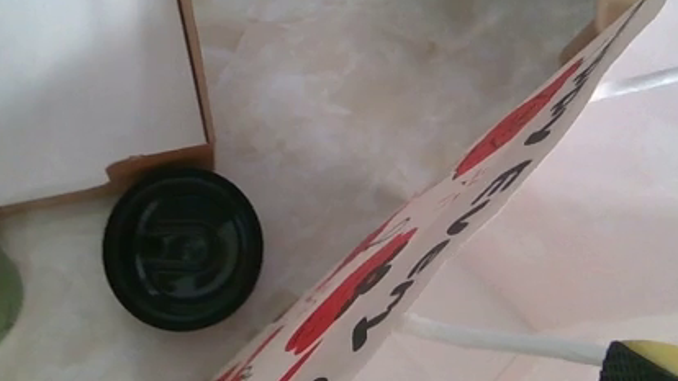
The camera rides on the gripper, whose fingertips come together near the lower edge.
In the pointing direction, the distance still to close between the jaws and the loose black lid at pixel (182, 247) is 23.4 cm.
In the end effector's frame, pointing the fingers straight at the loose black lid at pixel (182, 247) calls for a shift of 5.7 cm left and 14.9 cm down.
